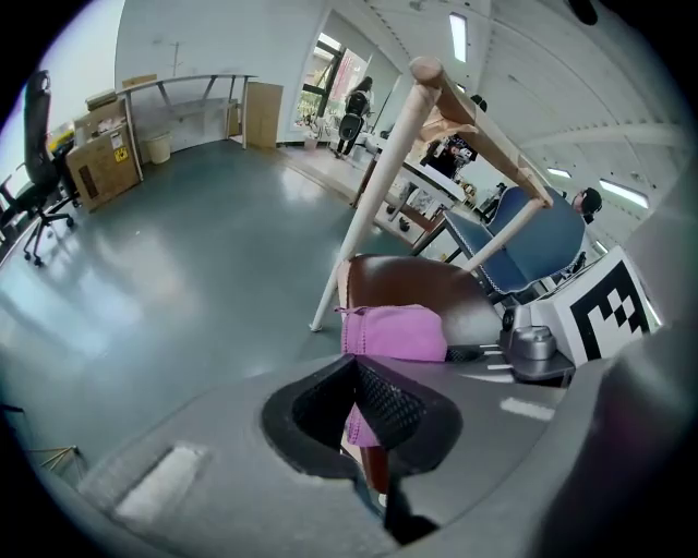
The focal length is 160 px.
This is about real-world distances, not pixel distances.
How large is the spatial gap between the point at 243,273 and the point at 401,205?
3.431 ft

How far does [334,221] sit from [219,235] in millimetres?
630

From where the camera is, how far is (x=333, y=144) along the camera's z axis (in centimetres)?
278.0

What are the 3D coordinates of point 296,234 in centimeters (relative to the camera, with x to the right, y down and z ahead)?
(-28.6, -22.2, 80.9)

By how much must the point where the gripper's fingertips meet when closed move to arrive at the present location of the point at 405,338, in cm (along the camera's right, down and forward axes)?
(3.5, -0.4, 1.6)

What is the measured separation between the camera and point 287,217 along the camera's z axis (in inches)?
34.06

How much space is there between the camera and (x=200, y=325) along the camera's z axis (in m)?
0.428

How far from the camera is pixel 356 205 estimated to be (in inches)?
45.34

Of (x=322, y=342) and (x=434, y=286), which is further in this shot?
(x=322, y=342)

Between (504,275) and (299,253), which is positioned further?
(299,253)

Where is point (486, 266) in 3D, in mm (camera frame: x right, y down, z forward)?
(430, -37, 440)

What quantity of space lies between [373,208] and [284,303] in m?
0.507

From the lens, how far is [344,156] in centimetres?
269.1

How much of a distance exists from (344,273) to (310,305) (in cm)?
39.7

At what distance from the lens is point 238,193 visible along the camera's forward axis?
854 millimetres

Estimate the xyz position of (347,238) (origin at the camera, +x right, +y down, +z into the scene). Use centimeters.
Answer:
(-0.7, -6.1, 24.6)

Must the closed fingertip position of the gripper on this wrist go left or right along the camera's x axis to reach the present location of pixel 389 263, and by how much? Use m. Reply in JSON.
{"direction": "right", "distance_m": 0.058}

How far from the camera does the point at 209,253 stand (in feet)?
1.913

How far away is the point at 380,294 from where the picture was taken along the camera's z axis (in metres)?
0.233

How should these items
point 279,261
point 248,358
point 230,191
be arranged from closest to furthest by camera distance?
point 248,358
point 279,261
point 230,191

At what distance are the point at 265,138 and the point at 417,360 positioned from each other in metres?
2.927

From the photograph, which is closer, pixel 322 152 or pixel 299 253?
pixel 299 253

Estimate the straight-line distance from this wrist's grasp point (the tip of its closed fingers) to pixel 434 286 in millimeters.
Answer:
231

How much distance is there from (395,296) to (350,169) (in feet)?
8.710

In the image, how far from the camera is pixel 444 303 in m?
0.268

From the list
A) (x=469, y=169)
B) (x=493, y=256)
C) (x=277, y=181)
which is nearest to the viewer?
(x=493, y=256)

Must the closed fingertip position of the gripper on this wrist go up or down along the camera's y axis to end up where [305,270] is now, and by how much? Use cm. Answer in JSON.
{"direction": "up", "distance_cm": 8.5}
